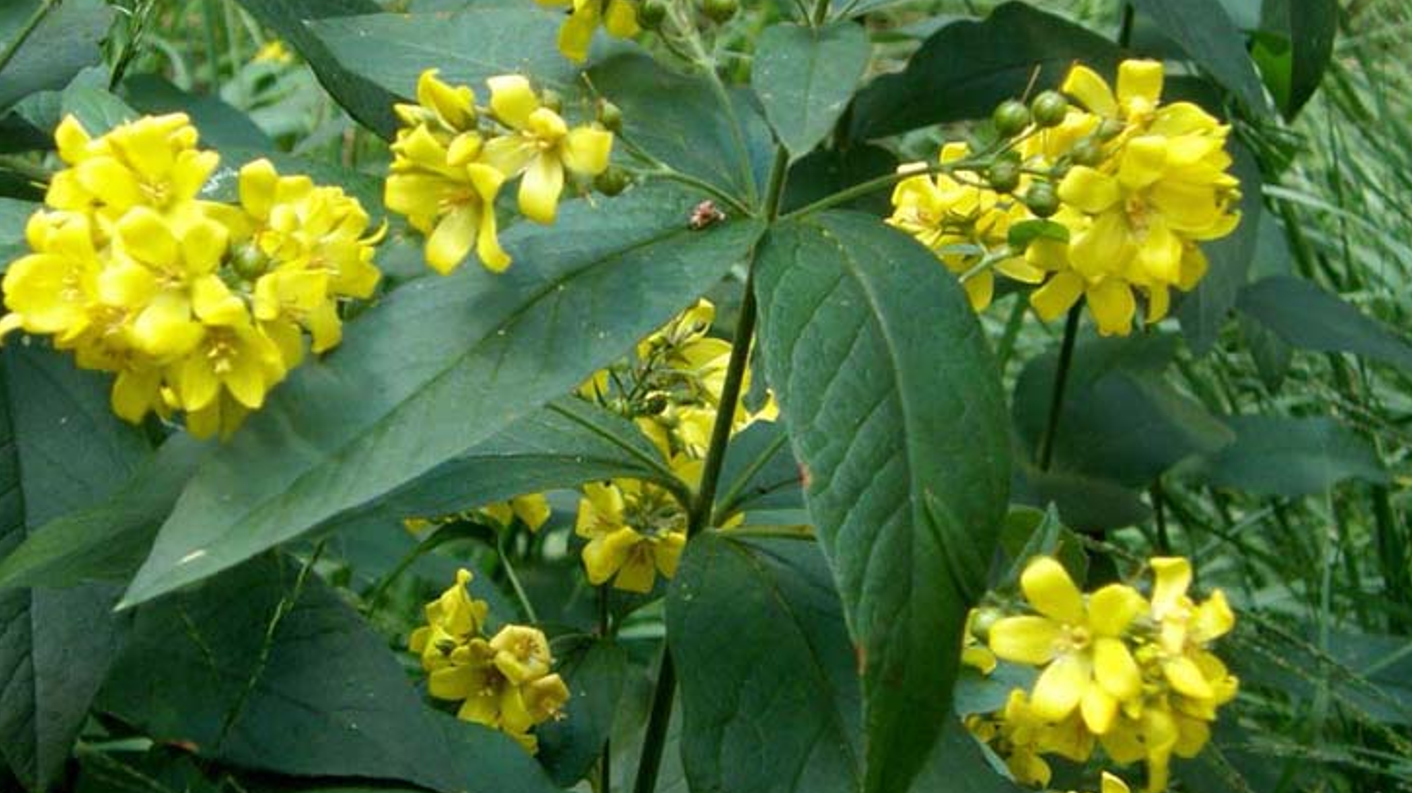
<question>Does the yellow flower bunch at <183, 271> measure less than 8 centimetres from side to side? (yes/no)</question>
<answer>yes</answer>
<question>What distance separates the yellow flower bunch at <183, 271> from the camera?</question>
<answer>~54.7 centimetres</answer>
